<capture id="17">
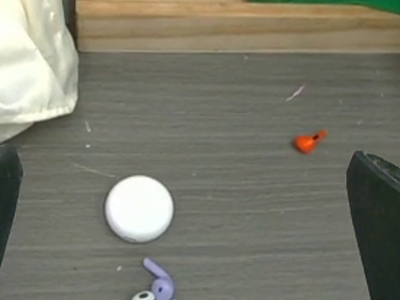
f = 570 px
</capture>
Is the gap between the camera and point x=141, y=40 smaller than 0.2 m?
No.

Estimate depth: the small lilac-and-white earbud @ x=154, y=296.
0.397 m.

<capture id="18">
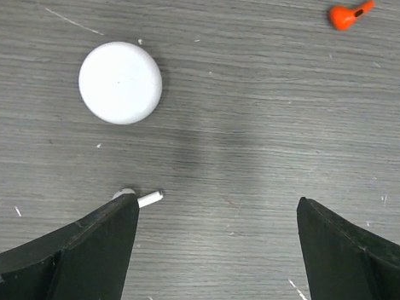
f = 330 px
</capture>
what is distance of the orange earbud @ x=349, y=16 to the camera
0.214 m.

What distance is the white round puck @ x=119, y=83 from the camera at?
0.203 m.

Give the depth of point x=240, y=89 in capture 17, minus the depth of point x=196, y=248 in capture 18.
0.265 m.

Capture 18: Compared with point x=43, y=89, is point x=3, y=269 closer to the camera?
Yes.

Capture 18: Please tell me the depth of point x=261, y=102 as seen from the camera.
0.229 m.

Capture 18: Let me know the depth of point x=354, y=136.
0.236 m.

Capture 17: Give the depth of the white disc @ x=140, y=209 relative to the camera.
0.413 m.

